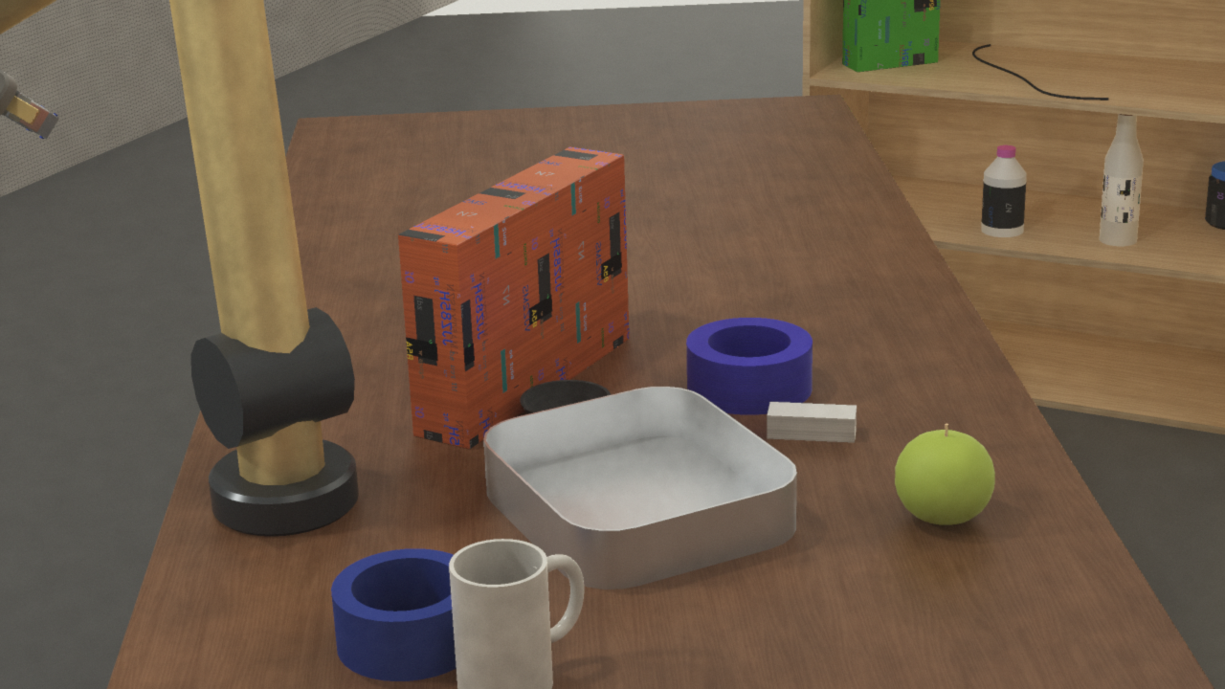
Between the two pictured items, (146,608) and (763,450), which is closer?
(146,608)

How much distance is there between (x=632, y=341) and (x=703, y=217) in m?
0.38

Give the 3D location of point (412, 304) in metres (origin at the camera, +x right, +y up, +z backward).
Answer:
(-0.172, 0.034, -1.664)

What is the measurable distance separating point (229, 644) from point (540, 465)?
348 millimetres

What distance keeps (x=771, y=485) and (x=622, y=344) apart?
365 mm

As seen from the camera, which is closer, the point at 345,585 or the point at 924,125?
the point at 345,585

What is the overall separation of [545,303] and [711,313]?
0.27 m

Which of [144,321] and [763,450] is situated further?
[144,321]

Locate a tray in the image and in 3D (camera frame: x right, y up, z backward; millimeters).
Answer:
(638, 483), at (22, -116, -1612)

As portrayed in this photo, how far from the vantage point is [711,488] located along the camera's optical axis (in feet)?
5.25

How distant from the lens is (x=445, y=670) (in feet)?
4.45

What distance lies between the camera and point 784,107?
2661mm

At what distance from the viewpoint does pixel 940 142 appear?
3.45 m

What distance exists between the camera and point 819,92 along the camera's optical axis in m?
3.23

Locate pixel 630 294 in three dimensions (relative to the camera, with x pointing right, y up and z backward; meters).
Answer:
(0.019, 0.053, -2.024)

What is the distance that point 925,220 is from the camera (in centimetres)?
327.5

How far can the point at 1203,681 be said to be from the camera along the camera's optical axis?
1318mm

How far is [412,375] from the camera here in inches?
66.63
